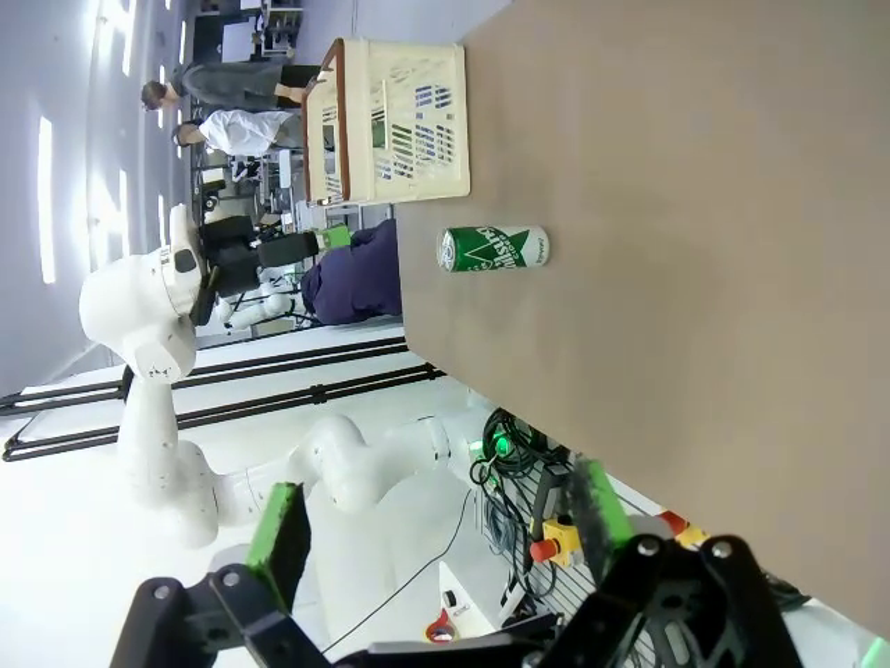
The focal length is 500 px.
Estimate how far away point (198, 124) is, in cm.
308.3
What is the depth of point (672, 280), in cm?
43.2
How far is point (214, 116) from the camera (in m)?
2.968
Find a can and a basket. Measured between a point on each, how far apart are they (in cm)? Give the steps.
Can: at (467, 249), depth ≈ 56.8 cm
Basket: at (384, 105), depth ≈ 67.8 cm
Difference across the image ≈ 26.9 cm
Depth difference = 67.8 - 56.8 = 11.0 cm
Distance = √(difference across the image² + depth difference²) = √(26.9² + 11.0²) = 29.1 cm
